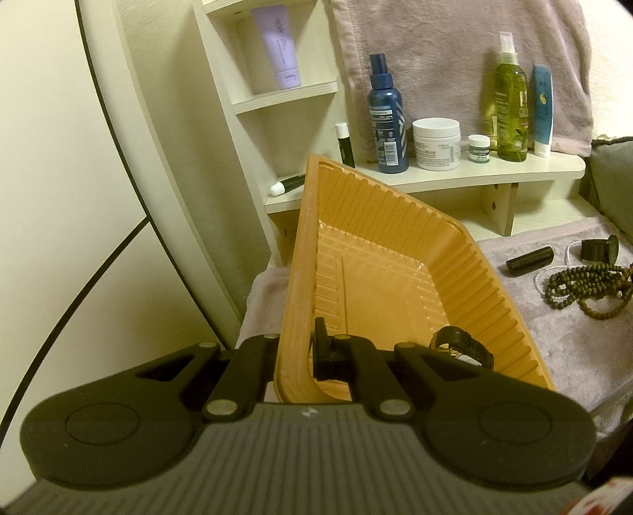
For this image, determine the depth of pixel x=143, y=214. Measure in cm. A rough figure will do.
Approximately 42 cm
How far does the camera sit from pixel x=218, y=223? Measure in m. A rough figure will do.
Approximately 0.50 m
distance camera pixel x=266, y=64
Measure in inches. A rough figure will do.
Approximately 13 in
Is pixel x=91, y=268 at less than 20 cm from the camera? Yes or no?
No
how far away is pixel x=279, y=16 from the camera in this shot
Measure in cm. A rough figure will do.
Approximately 25 cm
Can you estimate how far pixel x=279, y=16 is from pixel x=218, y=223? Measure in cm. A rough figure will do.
Approximately 35 cm
